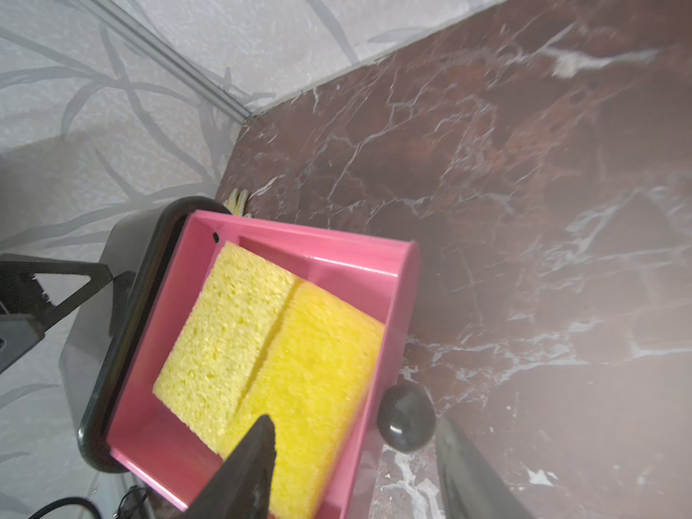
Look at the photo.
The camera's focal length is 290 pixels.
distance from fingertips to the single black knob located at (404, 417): 5.5 centimeters
